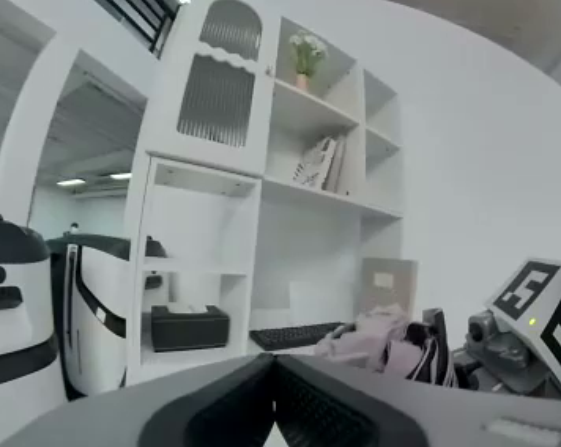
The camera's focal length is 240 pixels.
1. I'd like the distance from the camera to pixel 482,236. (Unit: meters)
roughly 0.742 meters
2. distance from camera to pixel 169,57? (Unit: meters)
roughly 0.508 meters
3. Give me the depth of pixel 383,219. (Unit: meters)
roughly 1.083 meters
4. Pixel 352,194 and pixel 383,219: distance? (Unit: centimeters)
roughly 32.0 centimeters
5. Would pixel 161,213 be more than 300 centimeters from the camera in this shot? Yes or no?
no
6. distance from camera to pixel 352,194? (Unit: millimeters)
roughly 869 millimeters
